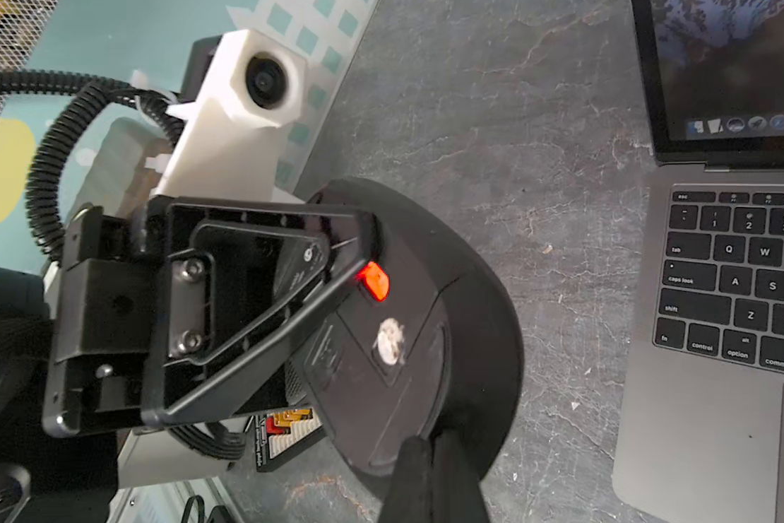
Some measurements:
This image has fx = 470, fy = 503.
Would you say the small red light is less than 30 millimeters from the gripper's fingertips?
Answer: No.
